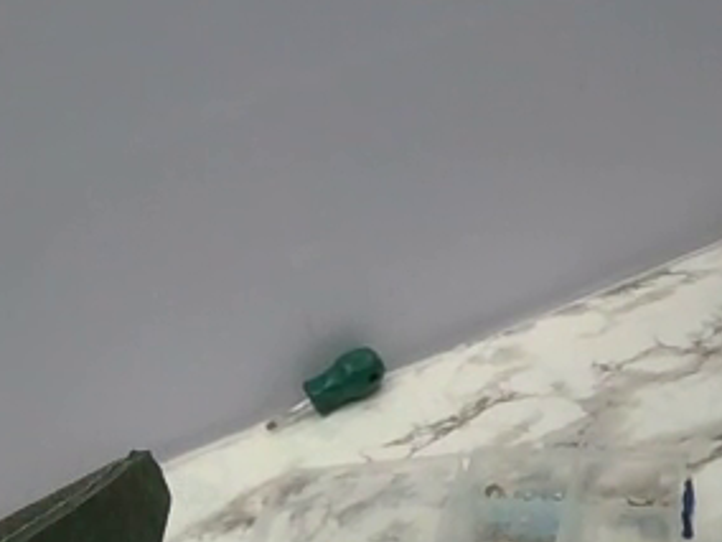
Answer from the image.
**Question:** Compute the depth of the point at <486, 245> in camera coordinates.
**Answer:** About 76.1 centimetres from the camera.

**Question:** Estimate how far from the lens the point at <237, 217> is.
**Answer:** That's 69.1 centimetres.

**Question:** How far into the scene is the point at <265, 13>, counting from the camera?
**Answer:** It's about 64.1 centimetres away.

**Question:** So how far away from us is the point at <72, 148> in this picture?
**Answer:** Roughly 64.1 centimetres from the viewpoint.

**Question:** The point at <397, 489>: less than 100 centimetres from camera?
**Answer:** Yes.

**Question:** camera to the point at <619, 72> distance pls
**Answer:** Depth: 73.3 centimetres.

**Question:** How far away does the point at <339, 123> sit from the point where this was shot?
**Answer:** Maybe 68.5 centimetres.

